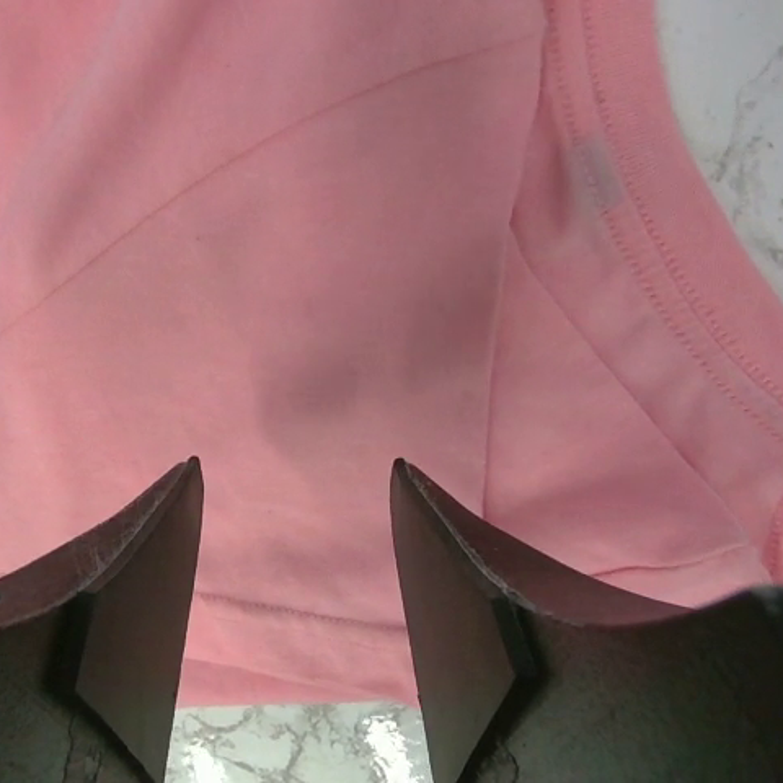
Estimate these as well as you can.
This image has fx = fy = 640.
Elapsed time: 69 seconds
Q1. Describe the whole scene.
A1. A pink fabric garment with folds and stitched seams fills most of the view. It rests on a white and grey marbled surface that shows at the top right and along the bottom. Two dark gripper fingers reach in from the lower edge.

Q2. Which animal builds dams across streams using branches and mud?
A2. The beaver

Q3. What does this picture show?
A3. It shows a close view of a pink garment lying on a marbled surface, with two dark gripper fingers in front of it.

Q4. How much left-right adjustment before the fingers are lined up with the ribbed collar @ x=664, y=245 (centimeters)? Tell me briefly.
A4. Something like 9.0 centimetres right.

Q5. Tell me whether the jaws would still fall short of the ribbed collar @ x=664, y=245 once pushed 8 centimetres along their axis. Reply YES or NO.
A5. NO

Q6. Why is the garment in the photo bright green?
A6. It isn't green; the garment is pink.

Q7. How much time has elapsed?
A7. 69 seconds

